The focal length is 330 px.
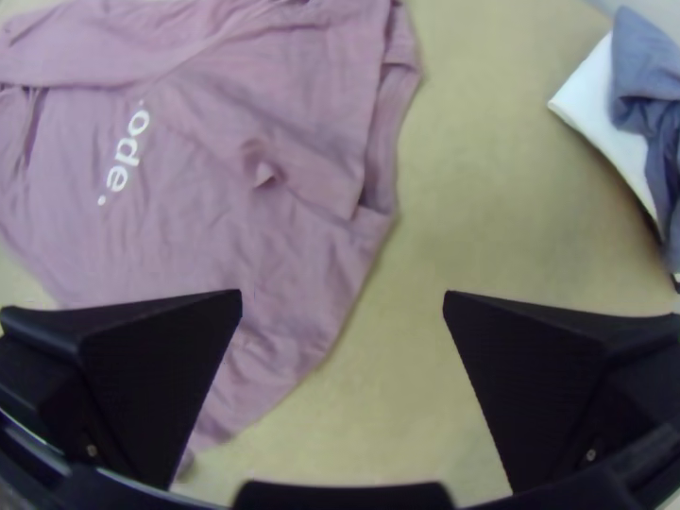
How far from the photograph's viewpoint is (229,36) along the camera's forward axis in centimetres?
20.9

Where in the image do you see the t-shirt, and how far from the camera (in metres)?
(203, 208), 0.209 metres

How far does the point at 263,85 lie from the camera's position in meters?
0.210

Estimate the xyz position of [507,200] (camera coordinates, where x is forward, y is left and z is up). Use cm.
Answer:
(21.9, -12.6, 3.8)

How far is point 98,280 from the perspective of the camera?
204mm

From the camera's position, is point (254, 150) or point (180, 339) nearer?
point (180, 339)

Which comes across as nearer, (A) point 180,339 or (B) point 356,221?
(A) point 180,339

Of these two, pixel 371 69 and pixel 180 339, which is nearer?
pixel 180 339

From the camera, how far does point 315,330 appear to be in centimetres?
21.1

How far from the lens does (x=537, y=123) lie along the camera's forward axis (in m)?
0.221

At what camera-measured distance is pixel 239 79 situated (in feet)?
0.685

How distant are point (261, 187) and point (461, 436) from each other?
242mm

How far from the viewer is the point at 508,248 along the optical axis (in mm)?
219

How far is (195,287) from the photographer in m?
0.208

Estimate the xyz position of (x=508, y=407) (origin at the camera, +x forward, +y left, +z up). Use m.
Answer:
(0.069, -0.042, -0.041)

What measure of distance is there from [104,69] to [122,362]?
0.301 metres

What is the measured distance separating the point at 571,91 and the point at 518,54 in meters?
0.062

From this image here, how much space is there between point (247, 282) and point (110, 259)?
11.6 centimetres
